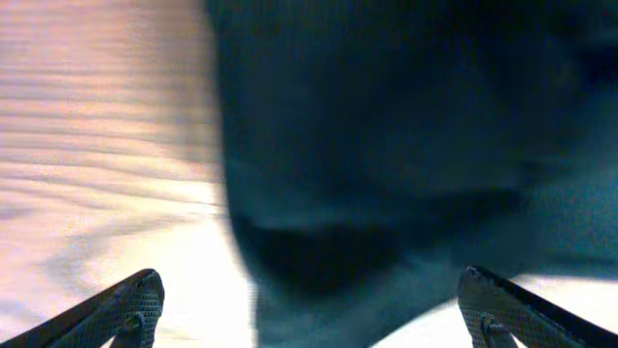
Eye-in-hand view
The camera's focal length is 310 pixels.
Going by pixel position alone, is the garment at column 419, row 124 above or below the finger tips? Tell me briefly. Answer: The garment at column 419, row 124 appears above the finger tips in the image.
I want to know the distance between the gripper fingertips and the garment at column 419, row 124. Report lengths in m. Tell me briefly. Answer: About 0.07m.
